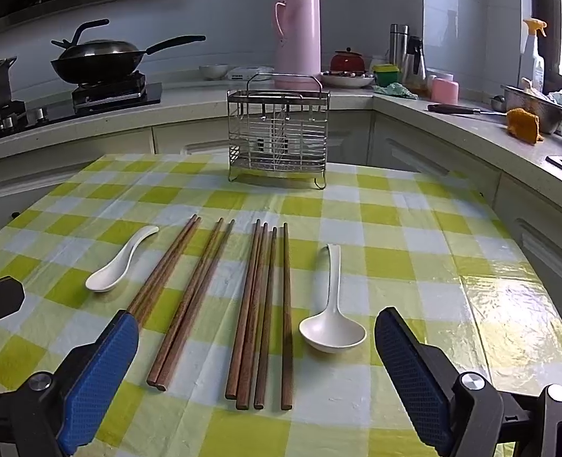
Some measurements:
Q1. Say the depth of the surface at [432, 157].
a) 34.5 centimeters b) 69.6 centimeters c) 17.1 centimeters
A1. b) 69.6 centimeters

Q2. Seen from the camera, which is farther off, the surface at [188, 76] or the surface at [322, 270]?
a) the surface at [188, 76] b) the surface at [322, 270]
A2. a) the surface at [188, 76]

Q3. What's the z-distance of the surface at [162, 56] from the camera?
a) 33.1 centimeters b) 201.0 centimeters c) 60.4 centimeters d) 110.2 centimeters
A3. d) 110.2 centimeters

